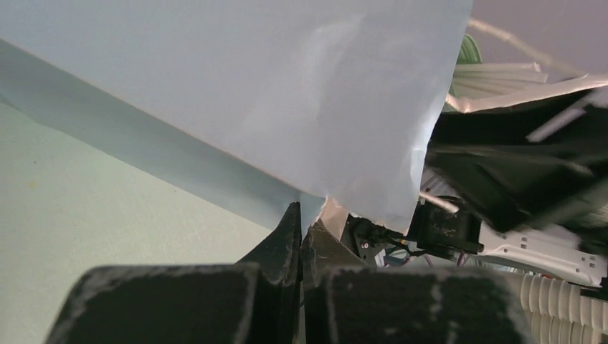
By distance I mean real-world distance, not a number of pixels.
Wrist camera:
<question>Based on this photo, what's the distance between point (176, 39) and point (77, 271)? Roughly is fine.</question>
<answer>About 23 cm.</answer>
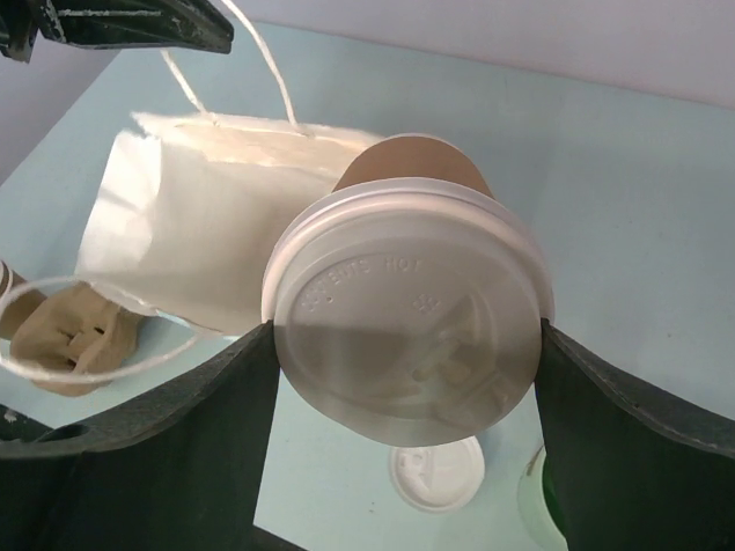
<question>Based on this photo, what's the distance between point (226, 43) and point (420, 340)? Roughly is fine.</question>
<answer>About 22 cm.</answer>
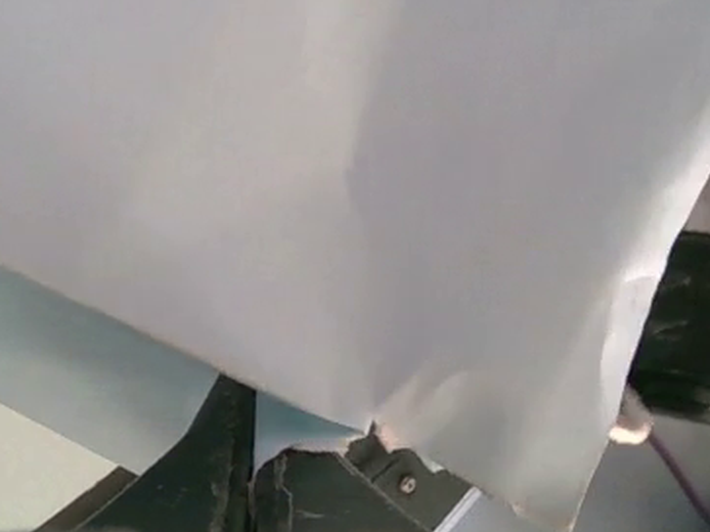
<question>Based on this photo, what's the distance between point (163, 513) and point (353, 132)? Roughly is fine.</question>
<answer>About 5 cm.</answer>
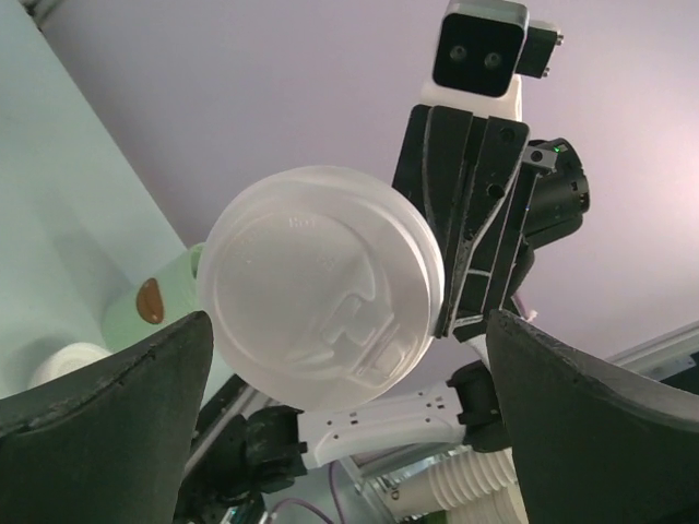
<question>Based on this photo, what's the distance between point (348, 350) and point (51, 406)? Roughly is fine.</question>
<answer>About 10 cm.</answer>
